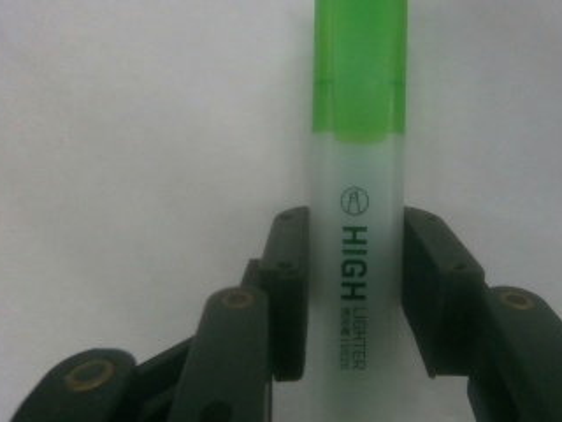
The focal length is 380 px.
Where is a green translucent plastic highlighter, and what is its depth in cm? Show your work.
Position in the image: (359, 25)
Endpoints: (314, 210), (401, 211)
Span in pixels = sqrt((401 - 314)**2 + (211 - 210)**2) = 87 px
Real span ~ 2.0 cm
Distance from the camera = focal length * real span / span in pixels = 380 * 2.0 / 87 = 8.7 cm
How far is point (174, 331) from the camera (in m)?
0.13
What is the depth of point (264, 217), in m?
0.12
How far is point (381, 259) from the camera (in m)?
0.09
